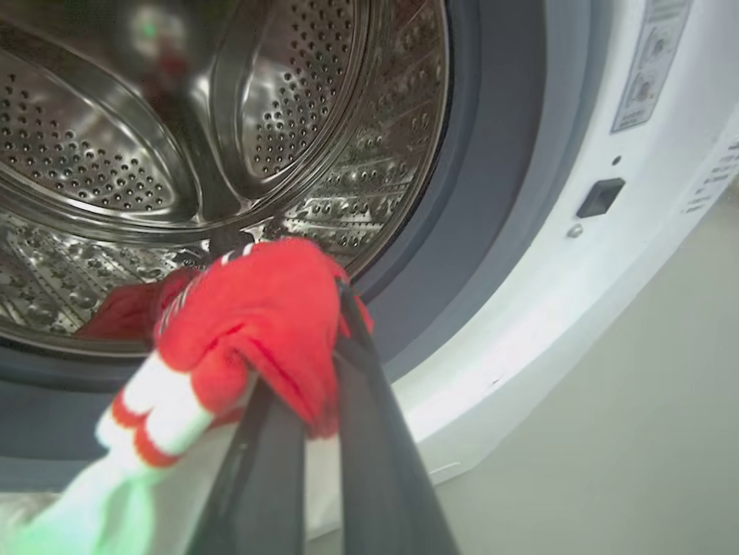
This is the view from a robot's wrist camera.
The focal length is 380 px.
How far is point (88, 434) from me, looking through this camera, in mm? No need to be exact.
Approximately 198mm.

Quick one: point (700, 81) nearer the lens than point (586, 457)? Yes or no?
yes

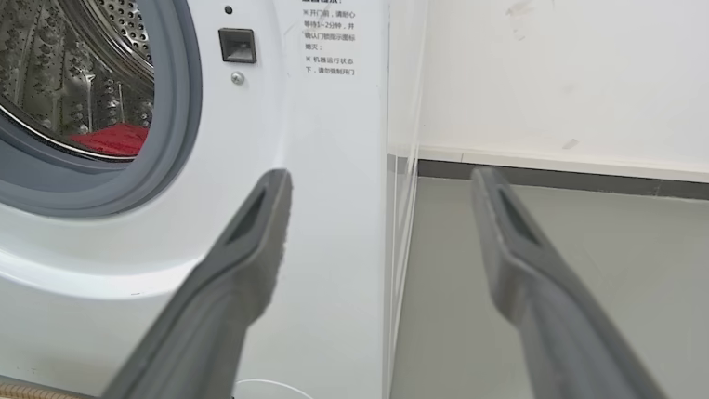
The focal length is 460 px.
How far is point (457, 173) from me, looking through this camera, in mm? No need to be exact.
Approximately 990mm.

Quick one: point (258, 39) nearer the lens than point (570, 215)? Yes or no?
yes

